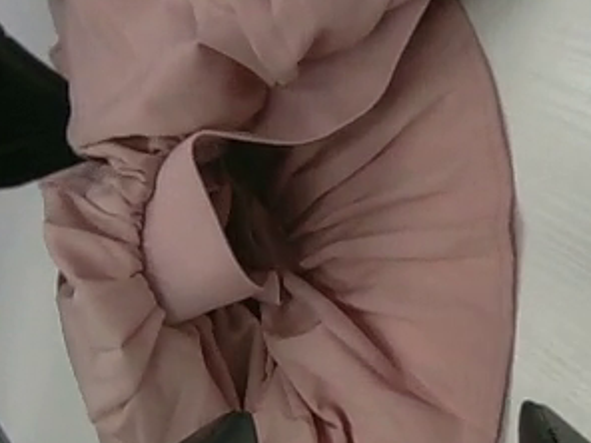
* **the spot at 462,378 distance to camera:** 270 mm
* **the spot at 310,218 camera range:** 337 mm
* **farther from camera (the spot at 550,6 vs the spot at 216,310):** The spot at 216,310
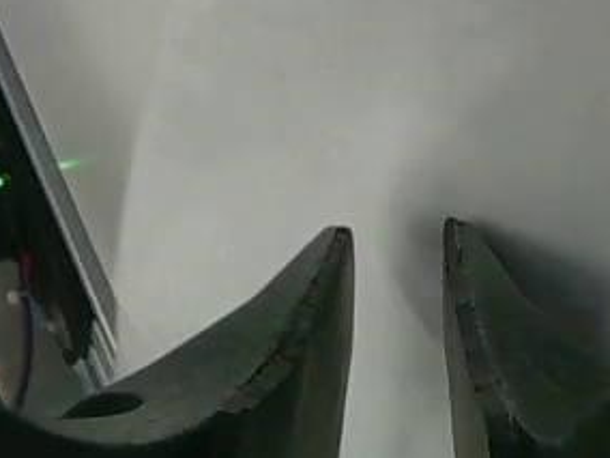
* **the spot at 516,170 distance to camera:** 133 mm
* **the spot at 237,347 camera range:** 94 mm
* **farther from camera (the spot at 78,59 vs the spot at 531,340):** The spot at 78,59
